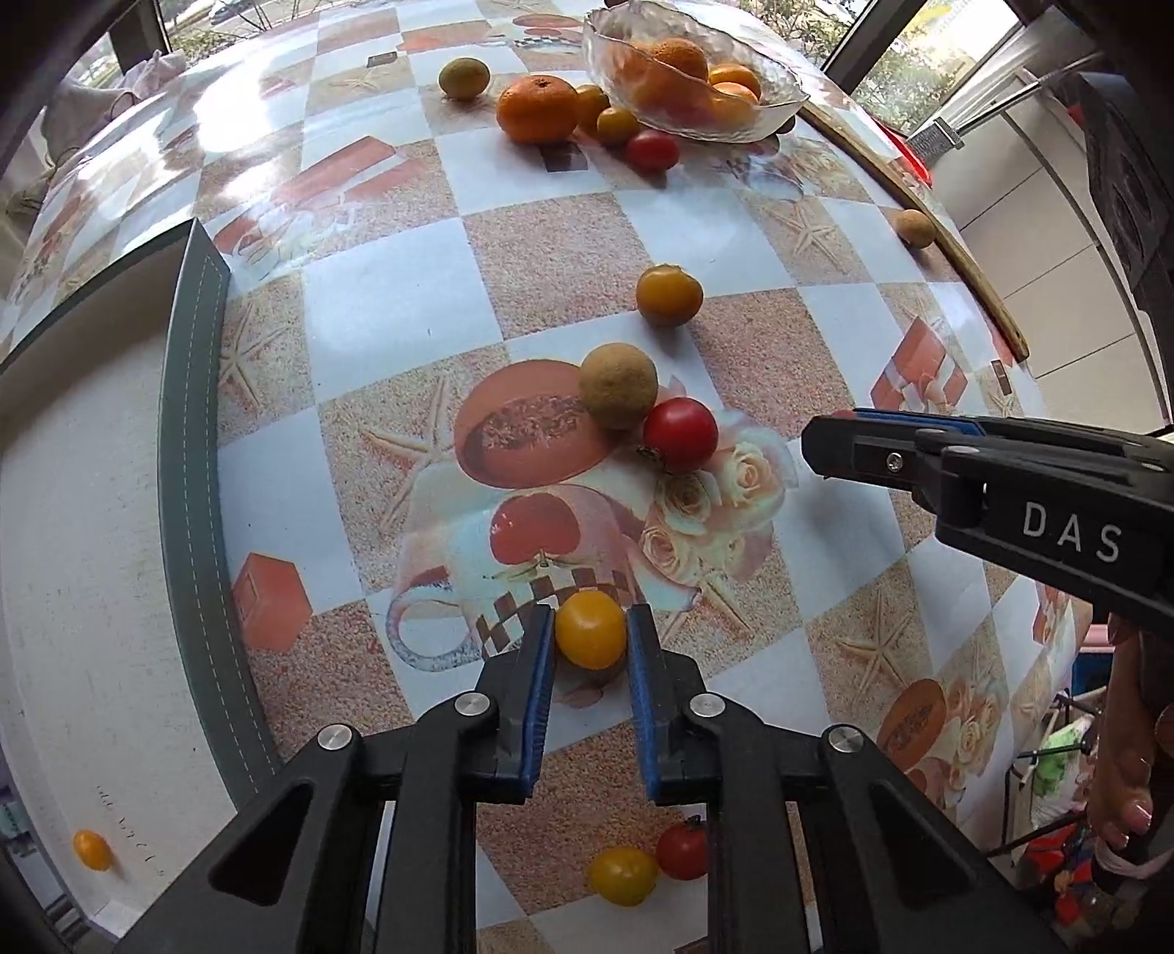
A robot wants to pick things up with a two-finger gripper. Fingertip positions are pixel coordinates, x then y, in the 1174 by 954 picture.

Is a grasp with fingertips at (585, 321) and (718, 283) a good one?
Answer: Yes

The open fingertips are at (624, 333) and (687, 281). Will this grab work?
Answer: Yes

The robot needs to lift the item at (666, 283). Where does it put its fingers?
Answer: [[583, 305], [734, 321]]

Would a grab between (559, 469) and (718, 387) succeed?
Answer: Yes

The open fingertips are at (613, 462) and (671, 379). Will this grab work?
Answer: Yes

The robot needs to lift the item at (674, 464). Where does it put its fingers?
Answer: [[602, 473], [675, 368]]

